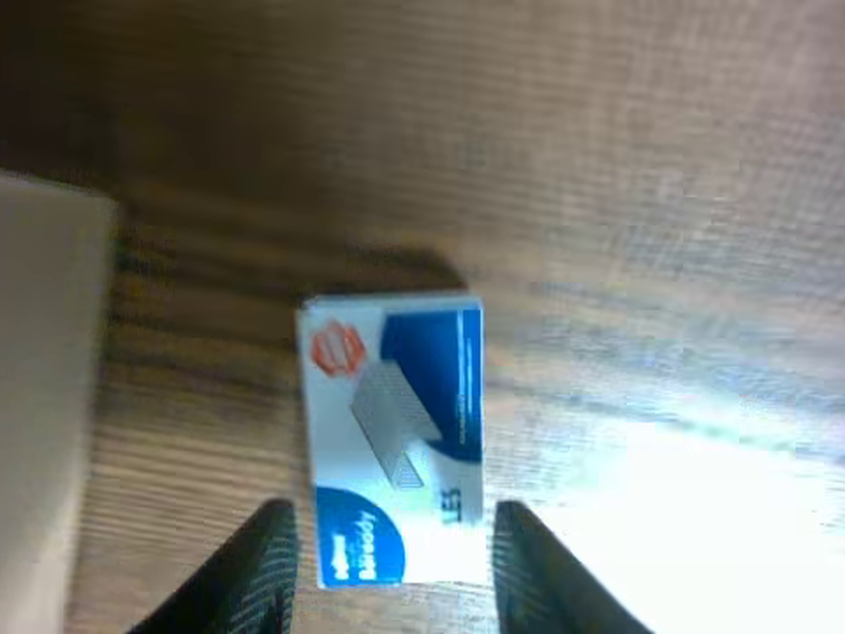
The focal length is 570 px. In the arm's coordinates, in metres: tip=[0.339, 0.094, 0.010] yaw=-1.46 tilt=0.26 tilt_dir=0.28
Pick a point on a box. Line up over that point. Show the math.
Box: pixel (391, 346)
Spot straight below the gripper: (396, 511)
Gap right in the image ≈ -0.001 m
Gap up in the image ≈ 0.029 m
Image right, in the arm's axes = (cos(yaw), sin(yaw)) = (cos(-1.46), sin(-1.46)) = (0.111, -0.994)
Image up, in the arm's axes = (-sin(yaw), cos(yaw)) = (0.994, 0.111)
Move = gap right · image right + gap up · image up = -0.001 · (0.111, -0.994) + 0.029 · (0.994, 0.111) = (0.029, 0.004) m
New position = tip + move = (0.339, 0.094) + (0.029, 0.004) = (0.368, 0.098) m
Distance to move = √(0.029² + 0.004²) = 0.029 m
Lined up already (within 0.02 m)? 0.029 ≥ 0.02, so no
